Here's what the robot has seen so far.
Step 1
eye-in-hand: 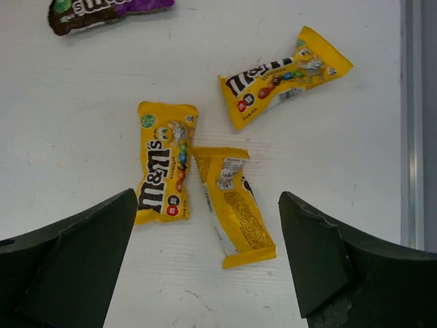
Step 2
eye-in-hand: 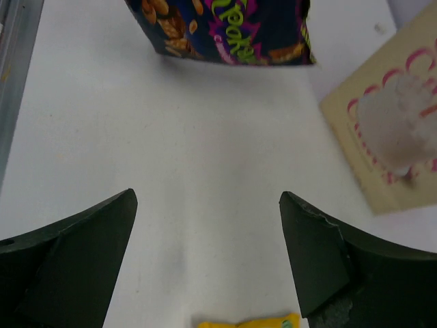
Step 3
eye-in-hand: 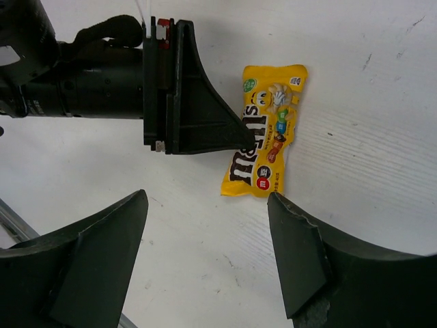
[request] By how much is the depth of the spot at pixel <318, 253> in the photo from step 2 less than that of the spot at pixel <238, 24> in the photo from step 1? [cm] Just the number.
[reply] 21.1
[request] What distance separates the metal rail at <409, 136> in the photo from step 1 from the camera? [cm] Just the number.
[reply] 30.5
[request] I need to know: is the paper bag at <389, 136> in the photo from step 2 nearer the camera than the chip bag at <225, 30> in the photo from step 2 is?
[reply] no
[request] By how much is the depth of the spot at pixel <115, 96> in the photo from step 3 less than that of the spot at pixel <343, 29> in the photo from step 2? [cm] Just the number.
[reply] 32.8
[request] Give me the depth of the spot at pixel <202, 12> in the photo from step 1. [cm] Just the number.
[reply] 30.6
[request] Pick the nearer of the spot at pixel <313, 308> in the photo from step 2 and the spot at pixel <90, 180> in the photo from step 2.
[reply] spot at pixel <313, 308> in the photo from step 2
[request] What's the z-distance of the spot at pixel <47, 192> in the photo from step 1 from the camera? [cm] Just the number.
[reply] 29.5
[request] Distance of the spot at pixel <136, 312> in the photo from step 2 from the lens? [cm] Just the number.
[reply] 29.1
